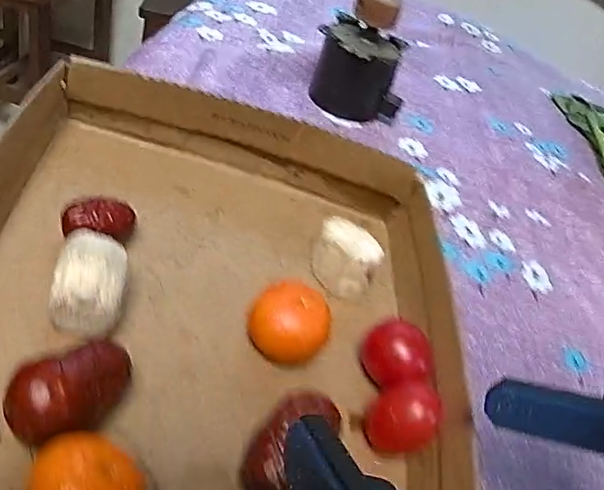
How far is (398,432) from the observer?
20.9cm

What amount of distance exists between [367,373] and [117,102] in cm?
18.1

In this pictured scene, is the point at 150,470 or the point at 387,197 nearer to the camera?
the point at 150,470

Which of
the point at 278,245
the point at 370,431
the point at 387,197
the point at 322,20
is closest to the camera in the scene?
the point at 370,431

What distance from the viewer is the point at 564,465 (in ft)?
0.842

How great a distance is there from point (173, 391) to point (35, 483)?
72 mm

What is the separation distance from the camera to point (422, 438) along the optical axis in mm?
210

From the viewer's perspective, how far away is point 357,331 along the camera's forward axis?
0.860ft

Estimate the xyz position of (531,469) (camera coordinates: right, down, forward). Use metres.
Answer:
(0.121, 0.103, 0.248)

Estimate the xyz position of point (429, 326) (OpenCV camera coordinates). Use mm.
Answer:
(61, 36, 258)

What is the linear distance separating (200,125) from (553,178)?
12.82 inches

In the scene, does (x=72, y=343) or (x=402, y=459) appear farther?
(x=402, y=459)

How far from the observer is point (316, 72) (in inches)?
15.86

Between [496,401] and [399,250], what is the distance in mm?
132

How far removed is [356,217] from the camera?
0.322 meters

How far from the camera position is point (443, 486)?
20.2 centimetres

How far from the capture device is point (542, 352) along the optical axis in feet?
1.005

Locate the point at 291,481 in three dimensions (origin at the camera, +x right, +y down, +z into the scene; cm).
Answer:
(0.0, 5.0, 11.4)

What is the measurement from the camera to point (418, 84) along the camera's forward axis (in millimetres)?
494

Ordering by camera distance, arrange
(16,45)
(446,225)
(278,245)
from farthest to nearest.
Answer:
(16,45), (446,225), (278,245)

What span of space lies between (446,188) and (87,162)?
0.233 m

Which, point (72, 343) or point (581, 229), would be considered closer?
point (72, 343)

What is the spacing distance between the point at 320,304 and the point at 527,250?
20.5 centimetres
